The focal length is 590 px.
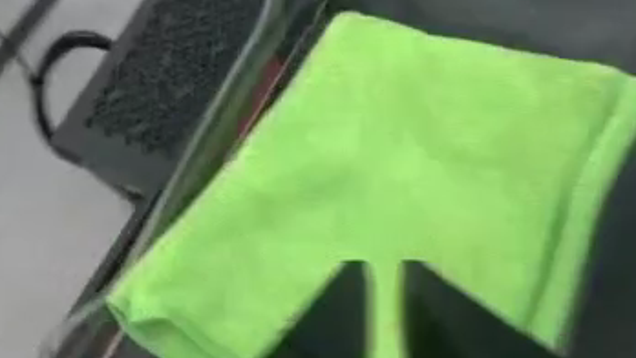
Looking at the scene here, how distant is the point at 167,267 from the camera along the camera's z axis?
0.243 metres

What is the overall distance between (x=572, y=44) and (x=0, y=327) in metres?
1.280

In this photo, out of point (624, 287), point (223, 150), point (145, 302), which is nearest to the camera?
point (145, 302)

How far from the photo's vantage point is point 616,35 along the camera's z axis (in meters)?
0.342

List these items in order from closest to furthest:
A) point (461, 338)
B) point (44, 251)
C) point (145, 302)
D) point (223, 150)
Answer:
point (461, 338) → point (145, 302) → point (223, 150) → point (44, 251)

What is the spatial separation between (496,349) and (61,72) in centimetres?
126.0

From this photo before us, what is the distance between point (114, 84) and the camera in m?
0.751

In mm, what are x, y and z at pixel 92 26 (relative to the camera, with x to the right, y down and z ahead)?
(-583, -394, 1543)

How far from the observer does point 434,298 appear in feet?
0.288

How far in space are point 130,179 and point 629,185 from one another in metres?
0.552

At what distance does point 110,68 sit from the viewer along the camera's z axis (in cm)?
76.4

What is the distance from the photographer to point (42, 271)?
50.48 inches

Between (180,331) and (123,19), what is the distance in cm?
144.8

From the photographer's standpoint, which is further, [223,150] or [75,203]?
[75,203]

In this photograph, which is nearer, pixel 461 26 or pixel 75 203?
pixel 461 26

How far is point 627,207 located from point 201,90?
0.532 metres

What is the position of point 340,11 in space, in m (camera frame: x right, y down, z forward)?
(0.015, -0.108, 0.383)

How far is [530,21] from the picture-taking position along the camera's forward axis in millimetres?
357

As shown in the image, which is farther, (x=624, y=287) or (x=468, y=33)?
(x=468, y=33)

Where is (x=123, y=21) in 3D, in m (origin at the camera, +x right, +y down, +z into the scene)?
(-0.499, -0.405, 1.532)

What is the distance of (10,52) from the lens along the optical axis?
156.2 centimetres

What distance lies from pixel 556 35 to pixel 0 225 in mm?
1336

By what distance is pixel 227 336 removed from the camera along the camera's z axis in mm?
237
